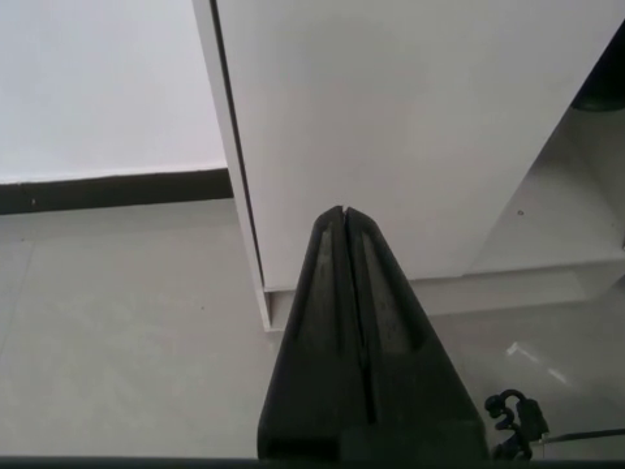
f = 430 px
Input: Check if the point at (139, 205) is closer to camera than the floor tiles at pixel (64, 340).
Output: Nope.
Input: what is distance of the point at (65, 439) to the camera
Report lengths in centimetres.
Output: 54.7 centimetres.
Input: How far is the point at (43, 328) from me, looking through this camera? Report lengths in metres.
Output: 0.628 metres.
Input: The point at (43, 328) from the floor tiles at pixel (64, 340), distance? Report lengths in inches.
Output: 1.6 inches.
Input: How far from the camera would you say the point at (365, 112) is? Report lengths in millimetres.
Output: 331 millimetres.
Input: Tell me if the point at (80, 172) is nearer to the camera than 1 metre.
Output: Yep.
